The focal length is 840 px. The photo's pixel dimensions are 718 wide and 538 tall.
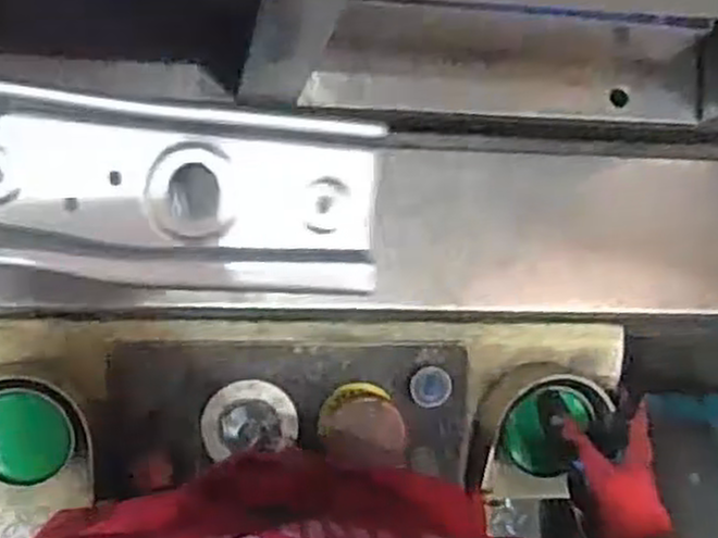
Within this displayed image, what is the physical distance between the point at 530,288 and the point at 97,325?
12.20 inches

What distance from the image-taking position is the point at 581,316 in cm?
62.8

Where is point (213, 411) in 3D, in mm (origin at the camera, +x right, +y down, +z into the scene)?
(-103, 101, 578)

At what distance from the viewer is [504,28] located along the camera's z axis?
568 millimetres

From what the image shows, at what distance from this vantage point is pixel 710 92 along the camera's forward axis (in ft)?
2.027

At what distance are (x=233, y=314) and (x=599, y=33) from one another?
0.982 feet

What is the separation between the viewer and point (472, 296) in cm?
61.5

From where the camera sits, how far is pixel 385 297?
603 millimetres

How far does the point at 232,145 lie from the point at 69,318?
24.3 centimetres

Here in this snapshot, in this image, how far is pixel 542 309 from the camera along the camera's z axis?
2.043 ft

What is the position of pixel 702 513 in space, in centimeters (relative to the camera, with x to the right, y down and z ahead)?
(61.5, 44.7, 152.7)

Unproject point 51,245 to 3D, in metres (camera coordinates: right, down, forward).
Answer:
(-0.134, -0.010, 0.361)

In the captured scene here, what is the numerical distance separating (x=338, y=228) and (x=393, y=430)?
232 millimetres

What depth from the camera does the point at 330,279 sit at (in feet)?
1.278

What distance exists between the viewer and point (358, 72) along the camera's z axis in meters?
0.566

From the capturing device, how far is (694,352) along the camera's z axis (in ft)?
4.963

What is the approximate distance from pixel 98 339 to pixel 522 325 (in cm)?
30.0

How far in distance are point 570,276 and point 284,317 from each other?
0.216 m
